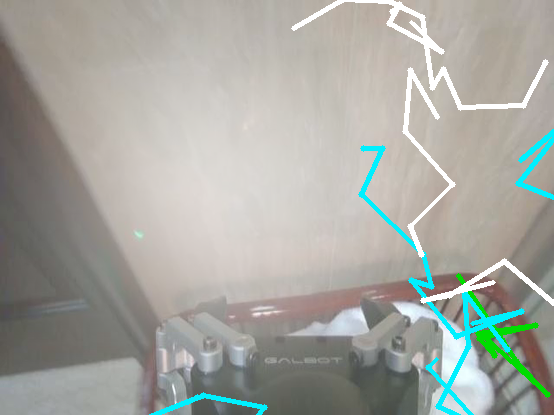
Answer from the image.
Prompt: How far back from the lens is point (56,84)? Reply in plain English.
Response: From the look of it, point (56,84) is 234 mm from the camera.

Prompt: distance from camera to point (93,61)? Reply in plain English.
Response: Point (93,61) is at a depth of 225 mm.

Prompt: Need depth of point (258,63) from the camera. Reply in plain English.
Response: Point (258,63) sits 236 mm from the camera.

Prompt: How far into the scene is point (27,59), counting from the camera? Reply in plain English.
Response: The scene depth at point (27,59) is 221 mm.

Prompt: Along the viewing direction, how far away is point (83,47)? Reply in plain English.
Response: In camera coordinates, point (83,47) has a depth of 219 mm.

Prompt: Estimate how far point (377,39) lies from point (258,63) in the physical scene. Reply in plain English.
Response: The segment joining point (258,63) and point (377,39) has a length of 100 mm.

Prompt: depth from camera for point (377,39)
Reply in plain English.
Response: The depth of point (377,39) is 232 mm.

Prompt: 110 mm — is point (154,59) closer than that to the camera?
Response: Nope

